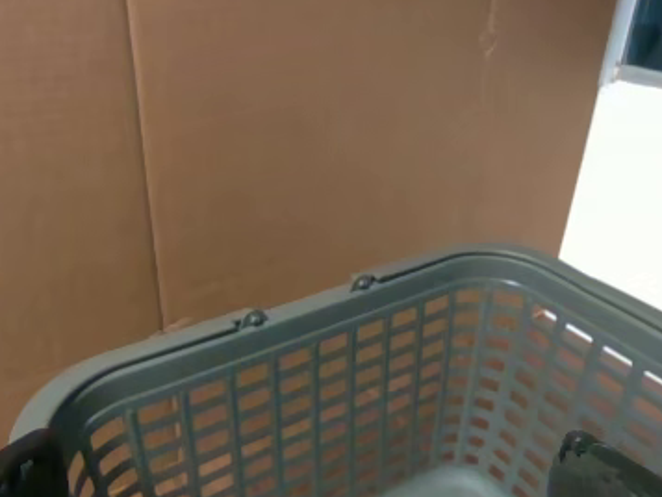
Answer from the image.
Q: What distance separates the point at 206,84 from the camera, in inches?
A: I'd say 18.4 inches.
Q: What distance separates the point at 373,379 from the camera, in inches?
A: I'd say 19.6 inches.
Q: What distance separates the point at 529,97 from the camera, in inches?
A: I'd say 27.6 inches.
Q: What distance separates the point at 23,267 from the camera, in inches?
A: I'd say 17.4 inches.
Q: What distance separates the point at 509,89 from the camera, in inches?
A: I'd say 26.6 inches.
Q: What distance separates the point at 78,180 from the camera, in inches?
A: I'd say 17.3 inches.
